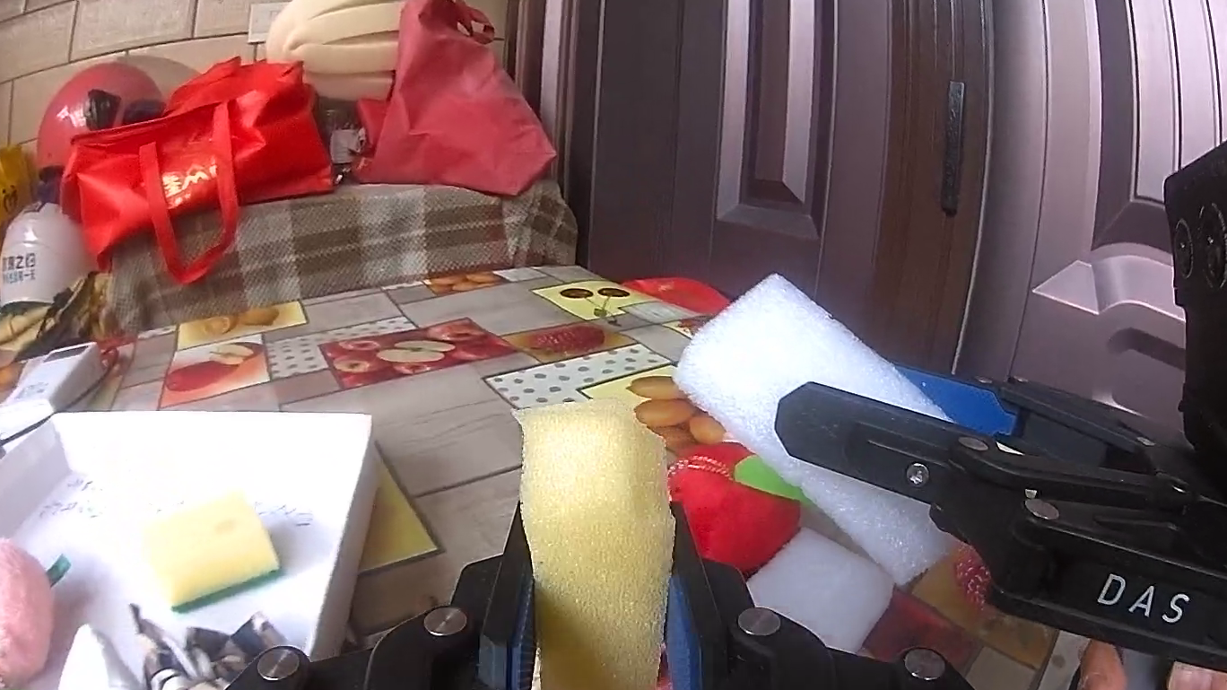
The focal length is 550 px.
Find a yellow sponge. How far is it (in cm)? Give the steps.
Position in the image: (596, 471)
Endpoints: (533, 562), (672, 547)
Span in pixels = √((672 - 533)² + (562 - 547)²) = 140 px
True span ≈ 2.5 cm
Depth = focal length × true span / span in pixels = 550 × 2.5 / 140 = 9.8 cm
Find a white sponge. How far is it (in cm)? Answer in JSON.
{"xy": [820, 584], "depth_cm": 20.3}
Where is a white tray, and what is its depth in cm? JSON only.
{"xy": [152, 475], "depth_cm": 25.2}
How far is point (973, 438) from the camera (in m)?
0.094
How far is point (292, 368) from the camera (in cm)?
42.7
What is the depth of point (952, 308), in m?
0.483
